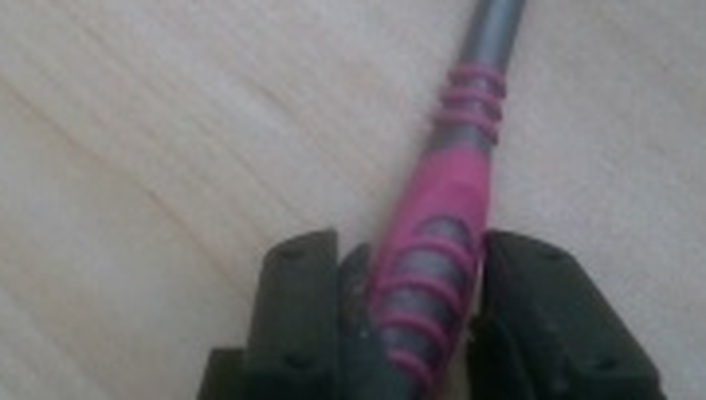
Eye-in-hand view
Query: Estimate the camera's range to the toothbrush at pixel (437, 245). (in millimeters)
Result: The depth is 93 mm.
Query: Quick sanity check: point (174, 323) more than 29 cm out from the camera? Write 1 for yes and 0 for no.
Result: 0
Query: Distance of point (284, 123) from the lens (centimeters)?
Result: 11.9 cm.
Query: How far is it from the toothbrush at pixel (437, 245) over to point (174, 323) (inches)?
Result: I'd say 1.7 in.
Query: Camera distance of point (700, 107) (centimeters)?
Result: That's 12.1 cm.
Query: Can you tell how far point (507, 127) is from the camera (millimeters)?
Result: Roughly 120 mm.
